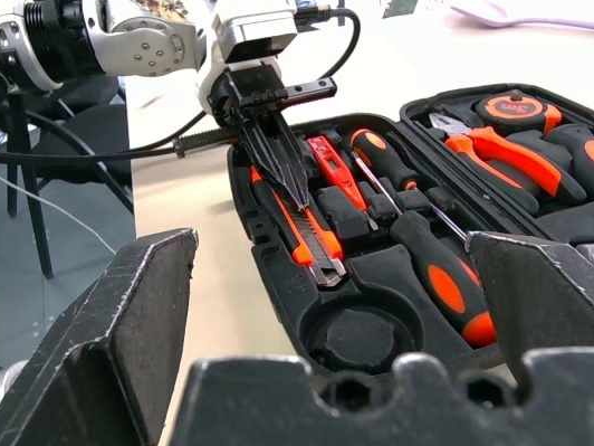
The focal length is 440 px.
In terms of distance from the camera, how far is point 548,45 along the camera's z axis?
0.562m

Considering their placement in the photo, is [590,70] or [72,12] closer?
[72,12]

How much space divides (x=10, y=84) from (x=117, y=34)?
3.67 inches

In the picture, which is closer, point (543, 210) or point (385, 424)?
point (385, 424)

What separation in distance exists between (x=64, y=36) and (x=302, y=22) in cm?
17.1

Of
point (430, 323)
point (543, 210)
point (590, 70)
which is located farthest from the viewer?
point (590, 70)

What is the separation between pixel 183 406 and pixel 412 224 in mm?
232

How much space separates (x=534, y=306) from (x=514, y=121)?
1.038 feet

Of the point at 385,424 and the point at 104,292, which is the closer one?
the point at 385,424

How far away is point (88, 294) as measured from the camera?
6.7cm

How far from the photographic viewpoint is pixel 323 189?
0.305 meters

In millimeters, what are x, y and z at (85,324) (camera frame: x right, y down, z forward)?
(-29, 14, 61)

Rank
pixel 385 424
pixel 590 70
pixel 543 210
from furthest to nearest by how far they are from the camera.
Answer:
1. pixel 590 70
2. pixel 543 210
3. pixel 385 424

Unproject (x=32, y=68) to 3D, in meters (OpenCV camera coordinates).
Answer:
(-0.189, -0.111, 0.319)

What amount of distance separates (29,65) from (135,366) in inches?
13.01

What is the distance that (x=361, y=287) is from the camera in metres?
0.236

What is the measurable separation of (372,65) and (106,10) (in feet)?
1.091

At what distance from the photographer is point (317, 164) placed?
0.337 meters

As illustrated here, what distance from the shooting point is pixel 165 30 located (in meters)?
0.325

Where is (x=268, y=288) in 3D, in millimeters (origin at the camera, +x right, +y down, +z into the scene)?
(-14, 34, 233)

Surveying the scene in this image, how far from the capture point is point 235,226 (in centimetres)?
31.8

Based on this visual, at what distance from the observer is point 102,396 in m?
0.062

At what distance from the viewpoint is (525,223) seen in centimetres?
25.1
